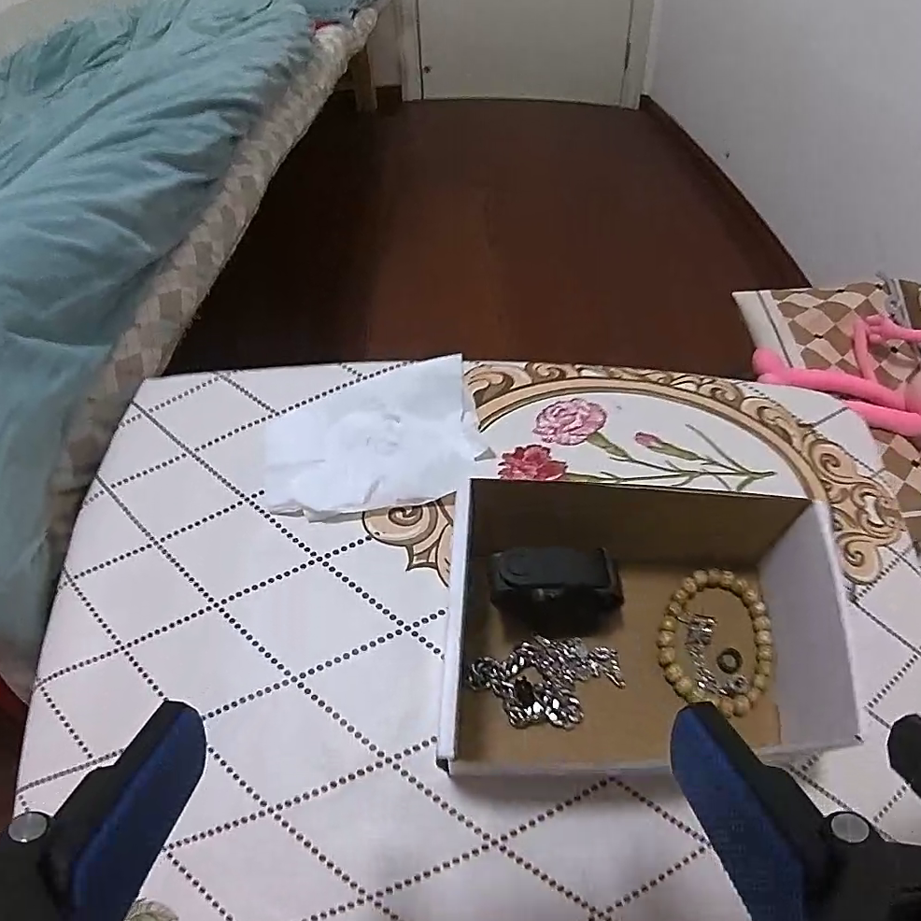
(1) Swinging the camera to the right, is the box at (661, 534) lost from view earlier or later than the middle of the current shot?
Solution: later
(2) Someone facing the camera is told to glance toward the box at (661, 534). With 12 o'clock straight ahead, should they glance nearer 3 o'clock or 9 o'clock?
Solution: 9 o'clock
